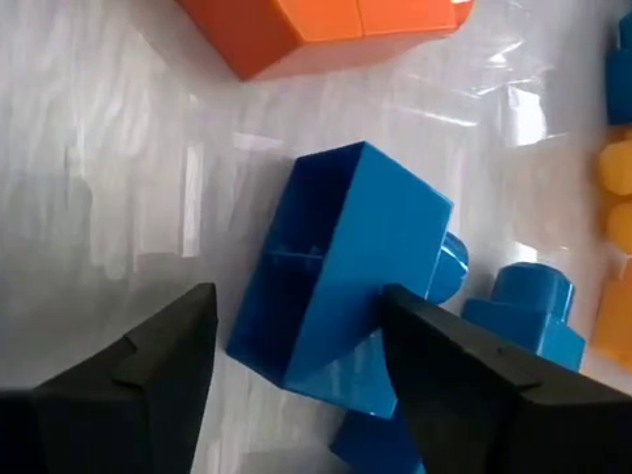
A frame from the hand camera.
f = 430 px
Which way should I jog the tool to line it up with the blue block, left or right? right
